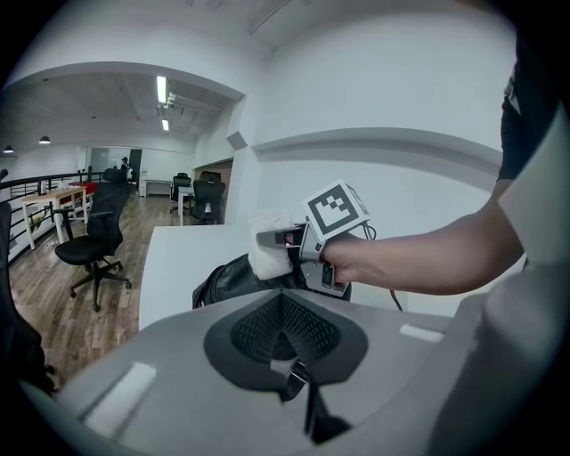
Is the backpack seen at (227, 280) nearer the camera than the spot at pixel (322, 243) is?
no
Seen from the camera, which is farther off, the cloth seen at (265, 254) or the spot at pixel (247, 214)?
That would be the spot at pixel (247, 214).
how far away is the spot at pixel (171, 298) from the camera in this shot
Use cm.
About 25 cm.
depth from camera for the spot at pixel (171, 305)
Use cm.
The spot at pixel (171, 305) sits about 23 cm away.
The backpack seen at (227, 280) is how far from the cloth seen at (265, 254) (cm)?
Just about 13 cm.
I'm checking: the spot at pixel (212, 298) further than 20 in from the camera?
no
